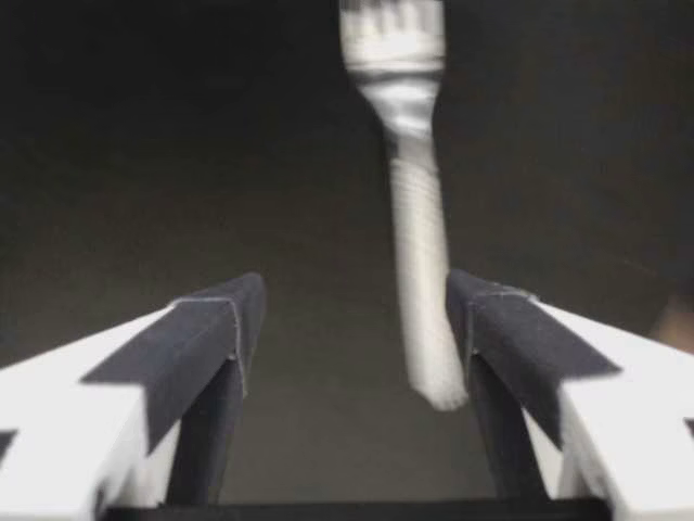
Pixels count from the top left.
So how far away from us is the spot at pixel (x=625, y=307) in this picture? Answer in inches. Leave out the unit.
11.7
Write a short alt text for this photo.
A fork with a pale handle lies on a dark surface near two gripper fingers.
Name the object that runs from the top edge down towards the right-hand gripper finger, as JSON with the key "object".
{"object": "fork"}
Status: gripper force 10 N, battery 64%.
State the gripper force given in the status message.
10 N
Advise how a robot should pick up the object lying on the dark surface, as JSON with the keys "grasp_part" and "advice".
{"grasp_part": "handle", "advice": "Close the jaws across the narrow width of the handle and keep clear of the tines."}
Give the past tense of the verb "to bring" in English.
The past tense of "to bring" is "brought".
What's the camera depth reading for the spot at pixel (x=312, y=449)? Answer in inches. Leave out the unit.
12.3
